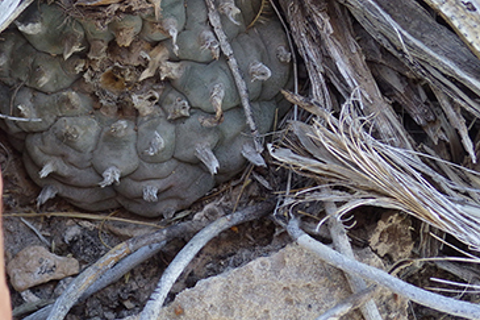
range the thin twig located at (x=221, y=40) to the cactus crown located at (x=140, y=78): 16mm
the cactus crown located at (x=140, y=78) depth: 154mm
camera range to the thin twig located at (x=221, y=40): 154mm
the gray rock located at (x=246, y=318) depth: 145mm
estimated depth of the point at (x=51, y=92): 157mm
